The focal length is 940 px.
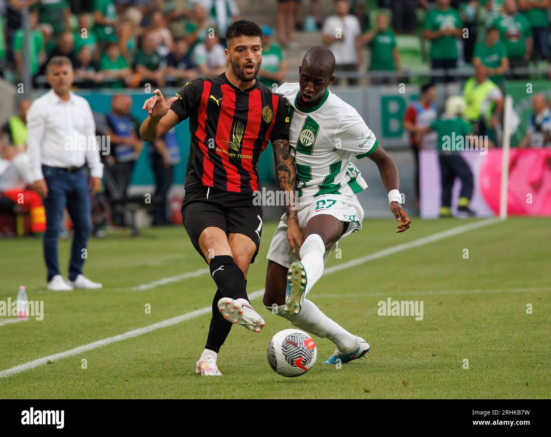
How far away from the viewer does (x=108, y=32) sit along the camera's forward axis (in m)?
20.3

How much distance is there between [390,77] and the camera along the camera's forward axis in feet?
67.5

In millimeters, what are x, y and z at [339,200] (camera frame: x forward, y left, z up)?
(6227, -427, 118)

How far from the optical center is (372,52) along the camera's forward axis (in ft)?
69.2

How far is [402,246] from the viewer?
1415cm

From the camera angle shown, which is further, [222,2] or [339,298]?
[222,2]

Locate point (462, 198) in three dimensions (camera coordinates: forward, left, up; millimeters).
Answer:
(18516, -3689, 394)

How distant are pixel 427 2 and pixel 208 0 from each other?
607 cm

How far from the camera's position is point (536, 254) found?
12.6m

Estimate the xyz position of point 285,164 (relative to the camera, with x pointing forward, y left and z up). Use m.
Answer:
(6.22, -0.06, 0.36)

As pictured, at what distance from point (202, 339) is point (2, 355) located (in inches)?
59.9

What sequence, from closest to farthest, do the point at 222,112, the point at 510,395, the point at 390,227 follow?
the point at 510,395 → the point at 222,112 → the point at 390,227

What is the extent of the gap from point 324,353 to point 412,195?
13.5 m

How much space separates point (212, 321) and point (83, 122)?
5.24 meters

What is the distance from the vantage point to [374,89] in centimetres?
2022

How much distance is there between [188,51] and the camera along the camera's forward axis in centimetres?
2078

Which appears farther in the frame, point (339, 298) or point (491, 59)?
point (491, 59)

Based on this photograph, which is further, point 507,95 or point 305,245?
point 507,95

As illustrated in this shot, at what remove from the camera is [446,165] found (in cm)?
1839

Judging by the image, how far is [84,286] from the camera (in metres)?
10.7

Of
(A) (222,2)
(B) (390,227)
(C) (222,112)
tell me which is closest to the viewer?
(C) (222,112)

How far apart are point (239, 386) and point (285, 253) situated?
1116 mm

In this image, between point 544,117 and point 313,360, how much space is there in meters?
14.7
